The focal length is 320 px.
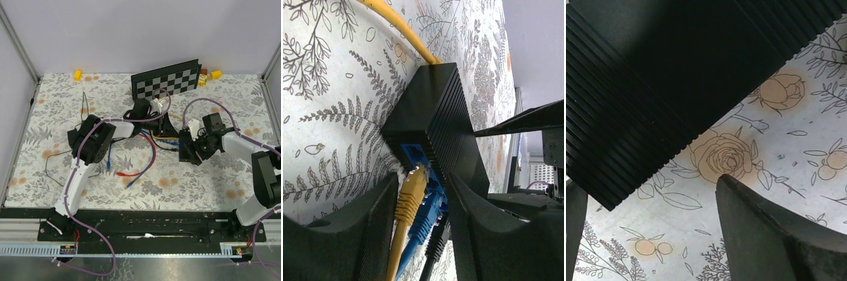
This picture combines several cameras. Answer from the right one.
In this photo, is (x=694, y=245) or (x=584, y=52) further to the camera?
(x=694, y=245)

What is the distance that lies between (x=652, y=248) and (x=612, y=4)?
0.416 ft

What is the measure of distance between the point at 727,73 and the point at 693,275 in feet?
0.40

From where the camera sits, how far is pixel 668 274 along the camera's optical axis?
0.594ft

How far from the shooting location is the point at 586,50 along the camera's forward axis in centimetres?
10.5

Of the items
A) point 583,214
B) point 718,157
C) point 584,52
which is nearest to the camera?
point 584,52

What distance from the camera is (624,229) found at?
167mm

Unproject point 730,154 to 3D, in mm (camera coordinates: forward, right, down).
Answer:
(154, 11, 7)

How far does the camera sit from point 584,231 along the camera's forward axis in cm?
16.5

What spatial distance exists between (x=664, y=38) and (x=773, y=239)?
0.07m

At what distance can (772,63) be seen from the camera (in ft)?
0.37

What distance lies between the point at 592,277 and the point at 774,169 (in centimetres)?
12.1

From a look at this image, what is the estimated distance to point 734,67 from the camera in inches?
4.43

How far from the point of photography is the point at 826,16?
110 mm

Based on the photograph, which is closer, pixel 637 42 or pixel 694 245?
pixel 637 42

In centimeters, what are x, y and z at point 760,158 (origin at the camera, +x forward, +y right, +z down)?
(15.6, 2.4, 0.9)

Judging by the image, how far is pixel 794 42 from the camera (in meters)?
0.11

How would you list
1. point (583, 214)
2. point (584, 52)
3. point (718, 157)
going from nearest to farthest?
point (584, 52) → point (583, 214) → point (718, 157)

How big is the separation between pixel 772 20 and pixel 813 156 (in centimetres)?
7.4

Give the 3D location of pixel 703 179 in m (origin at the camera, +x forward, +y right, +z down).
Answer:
(0.158, -0.002, 0.019)

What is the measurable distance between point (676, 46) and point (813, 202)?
108 millimetres

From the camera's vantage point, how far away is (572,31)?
0.10 meters

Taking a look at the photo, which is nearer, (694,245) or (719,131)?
(719,131)
